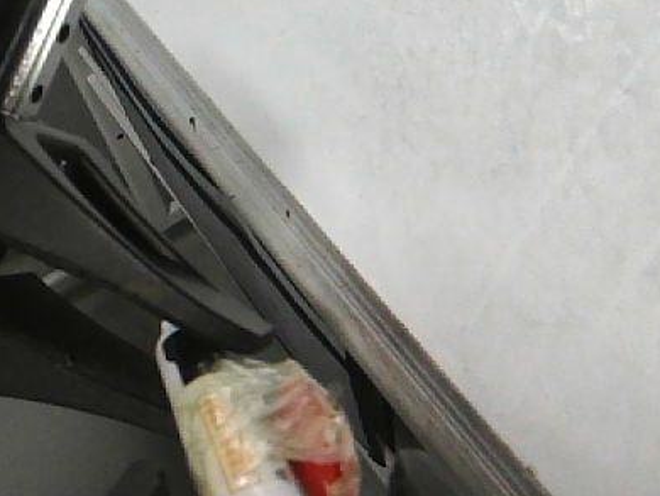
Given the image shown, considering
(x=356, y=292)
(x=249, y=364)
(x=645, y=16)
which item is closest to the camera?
(x=249, y=364)

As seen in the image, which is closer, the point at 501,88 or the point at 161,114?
the point at 501,88

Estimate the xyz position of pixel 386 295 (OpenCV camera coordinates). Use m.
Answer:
(0.018, 0.015, 0.260)

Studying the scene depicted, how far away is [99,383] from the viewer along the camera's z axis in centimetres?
16.5

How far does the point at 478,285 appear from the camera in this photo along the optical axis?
23.8cm

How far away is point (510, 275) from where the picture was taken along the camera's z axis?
0.758ft

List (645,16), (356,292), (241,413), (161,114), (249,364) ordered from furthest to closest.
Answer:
(161,114) → (356,292) → (645,16) → (249,364) → (241,413)

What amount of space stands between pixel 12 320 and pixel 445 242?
127mm

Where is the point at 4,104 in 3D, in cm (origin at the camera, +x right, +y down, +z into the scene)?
(-6.9, -3.0, 17.3)

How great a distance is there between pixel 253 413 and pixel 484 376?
0.418 feet

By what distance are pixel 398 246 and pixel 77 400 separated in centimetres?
12.1

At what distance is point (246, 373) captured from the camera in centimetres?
14.0

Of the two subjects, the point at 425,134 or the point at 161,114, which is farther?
the point at 161,114

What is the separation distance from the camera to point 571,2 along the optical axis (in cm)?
21.9

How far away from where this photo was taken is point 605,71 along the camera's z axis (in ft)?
0.700

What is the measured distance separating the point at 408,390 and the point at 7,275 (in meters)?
0.124

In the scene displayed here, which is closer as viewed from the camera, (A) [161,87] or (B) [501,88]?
(B) [501,88]

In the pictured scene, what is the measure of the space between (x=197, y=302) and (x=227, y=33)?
174 mm

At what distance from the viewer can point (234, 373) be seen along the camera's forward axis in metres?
0.143

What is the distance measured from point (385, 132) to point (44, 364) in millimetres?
135

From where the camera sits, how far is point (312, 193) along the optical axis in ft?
0.929

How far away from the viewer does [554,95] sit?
0.222m

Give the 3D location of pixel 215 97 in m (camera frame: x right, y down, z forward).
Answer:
(-0.044, -0.058, 0.319)
